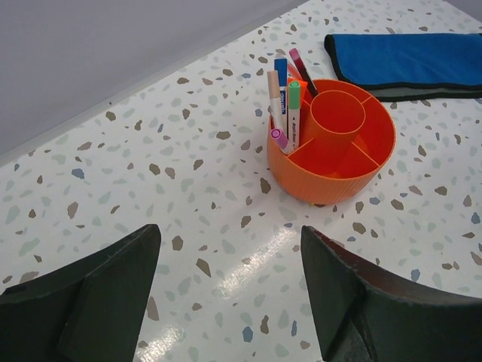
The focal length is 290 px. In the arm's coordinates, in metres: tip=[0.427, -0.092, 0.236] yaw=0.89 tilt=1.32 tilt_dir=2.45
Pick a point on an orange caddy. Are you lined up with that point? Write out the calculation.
Orange caddy: pixel (331, 185)
Going straight down, the gripper lands at: (229, 291)
Offset right in the picture ≈ 0.112 m
Offset up in the picture ≈ 0.101 m
Picture right, in the arm's axes = (cos(yaw), sin(yaw)) = (cos(0.89), sin(0.89)) = (0.629, 0.777)
Picture up, in the arm's axes = (-sin(yaw), cos(yaw)) = (-0.777, 0.629)
Move = offset right × picture right + offset up × picture up = 0.112 × (0.629, 0.777) + 0.101 × (-0.777, 0.629) = (-0.008, 0.151) m
New position = tip + move = (0.427, -0.092) + (-0.008, 0.151) = (0.419, 0.059) m
Length of the move = √((-0.008)² + 0.151²) = 0.151 m
Lined up (within 0.02 m)? 0.151 ≥ 0.02, so no
